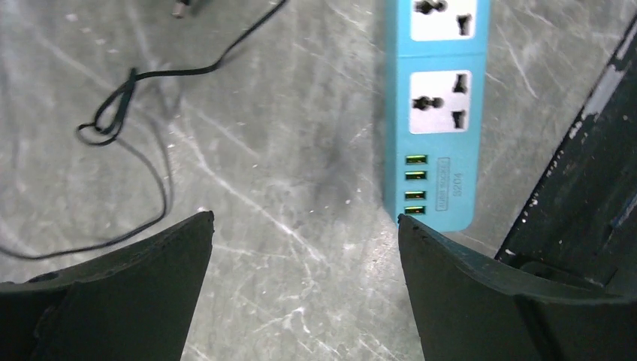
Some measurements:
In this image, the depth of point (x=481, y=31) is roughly 6.7 inches.
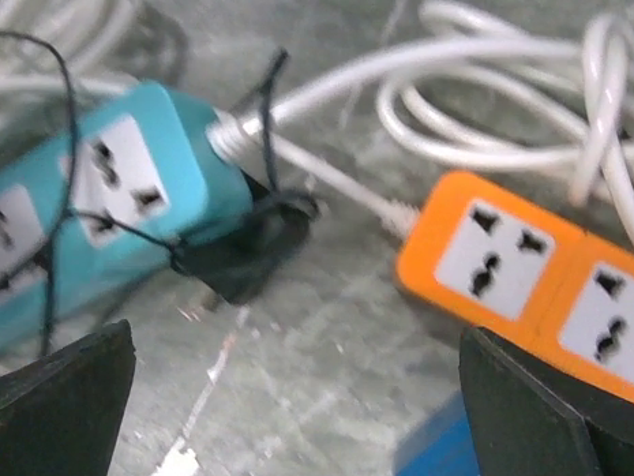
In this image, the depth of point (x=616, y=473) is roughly 2.8 inches.
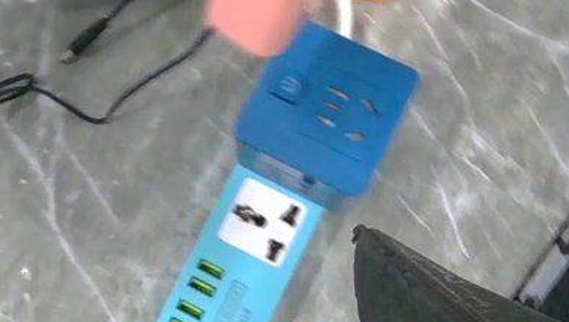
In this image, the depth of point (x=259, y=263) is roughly 12.2 inches.
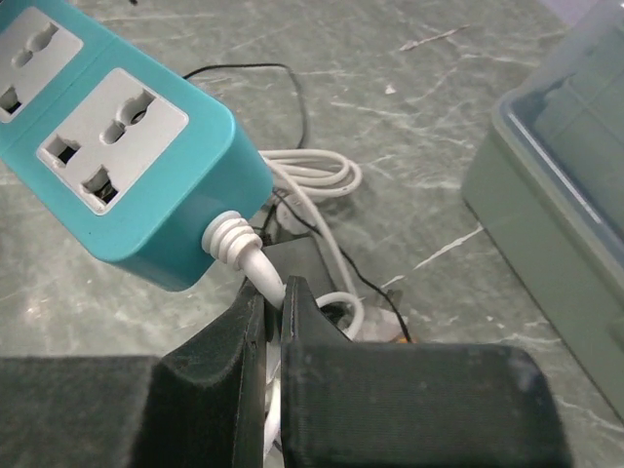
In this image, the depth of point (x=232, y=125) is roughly 4.1 inches.
